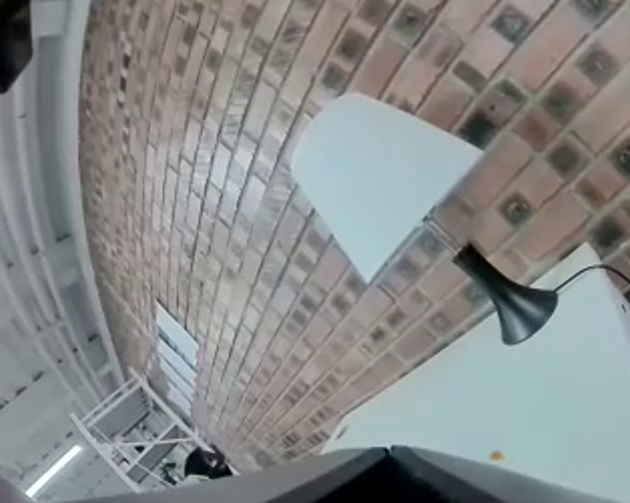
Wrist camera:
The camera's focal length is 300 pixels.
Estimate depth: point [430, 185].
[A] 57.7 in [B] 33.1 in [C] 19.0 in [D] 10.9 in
D
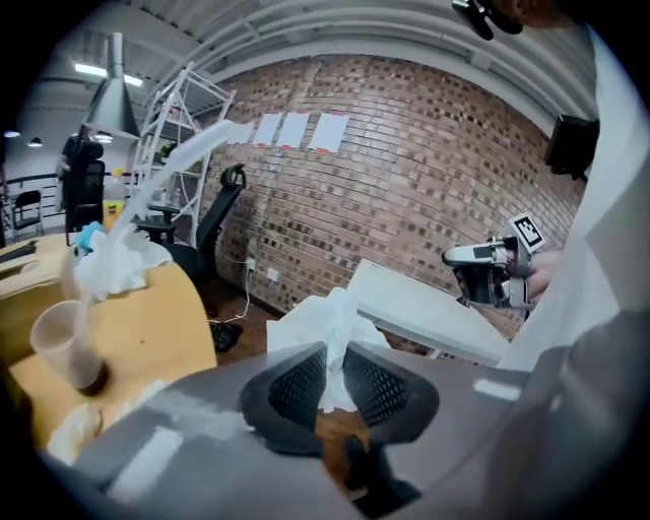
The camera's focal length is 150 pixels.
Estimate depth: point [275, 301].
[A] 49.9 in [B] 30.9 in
A
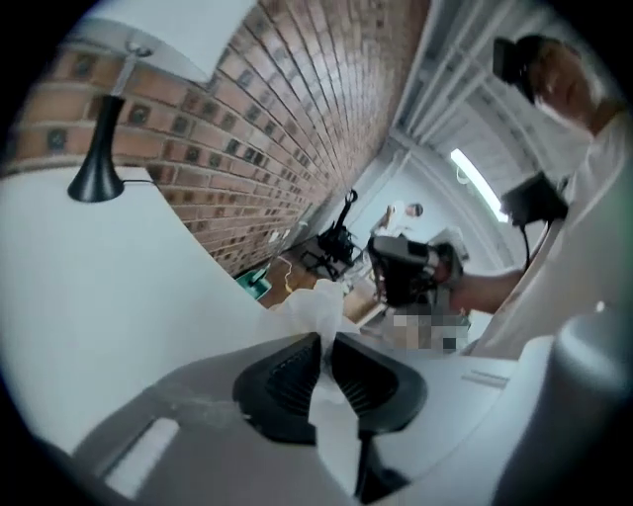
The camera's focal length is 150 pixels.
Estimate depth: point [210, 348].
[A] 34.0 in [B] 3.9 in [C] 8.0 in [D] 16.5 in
B
